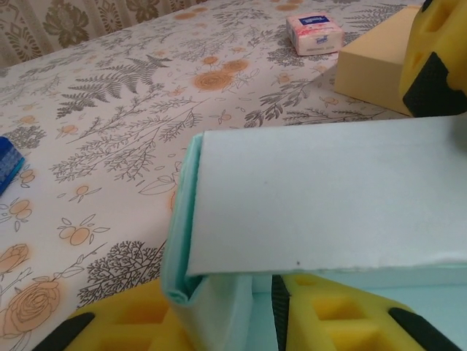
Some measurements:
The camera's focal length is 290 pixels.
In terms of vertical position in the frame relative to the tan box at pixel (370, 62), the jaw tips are further down.
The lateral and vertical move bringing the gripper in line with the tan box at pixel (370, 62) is 4.4 inches right and 2.1 inches up.
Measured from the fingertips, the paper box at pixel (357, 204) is 2.1 inches away.
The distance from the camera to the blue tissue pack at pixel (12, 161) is 8.5 inches.
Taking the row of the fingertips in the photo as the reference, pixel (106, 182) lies above it.
